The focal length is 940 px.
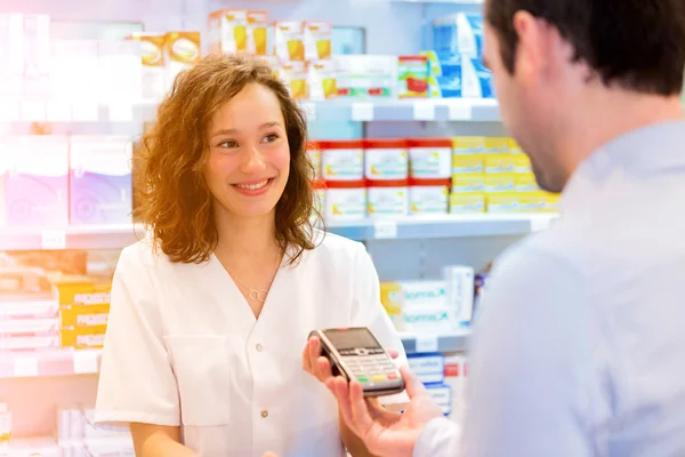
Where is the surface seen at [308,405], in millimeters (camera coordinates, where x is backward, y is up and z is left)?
(-2094, -391, 75)

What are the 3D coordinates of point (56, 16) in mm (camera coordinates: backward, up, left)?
(-3539, 794, 1072)

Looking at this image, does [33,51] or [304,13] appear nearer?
[33,51]

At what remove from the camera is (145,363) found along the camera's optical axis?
2043 millimetres

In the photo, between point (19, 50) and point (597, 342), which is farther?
point (19, 50)

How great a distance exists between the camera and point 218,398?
80.6 inches

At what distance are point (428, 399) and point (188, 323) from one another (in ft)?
2.44

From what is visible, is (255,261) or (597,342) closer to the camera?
(597,342)

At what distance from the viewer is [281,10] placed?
379cm

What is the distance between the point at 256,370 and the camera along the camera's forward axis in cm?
207

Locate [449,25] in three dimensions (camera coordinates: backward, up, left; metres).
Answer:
(-3.76, 0.81, -0.43)

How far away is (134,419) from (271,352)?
0.33 m

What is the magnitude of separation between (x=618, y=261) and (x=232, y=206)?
4.51 feet

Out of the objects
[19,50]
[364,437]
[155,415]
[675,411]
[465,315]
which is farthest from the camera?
[465,315]

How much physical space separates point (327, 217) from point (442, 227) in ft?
1.48

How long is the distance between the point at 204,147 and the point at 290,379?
1.81 feet

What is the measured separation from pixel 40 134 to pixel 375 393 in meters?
2.02

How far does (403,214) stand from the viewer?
11.8ft

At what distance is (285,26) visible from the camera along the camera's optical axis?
3424 mm

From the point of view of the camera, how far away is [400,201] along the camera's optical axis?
358cm

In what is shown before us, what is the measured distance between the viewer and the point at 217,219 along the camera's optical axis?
2203 millimetres

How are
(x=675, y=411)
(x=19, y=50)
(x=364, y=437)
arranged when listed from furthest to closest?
(x=19, y=50)
(x=364, y=437)
(x=675, y=411)

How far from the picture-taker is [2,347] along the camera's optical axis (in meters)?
3.18
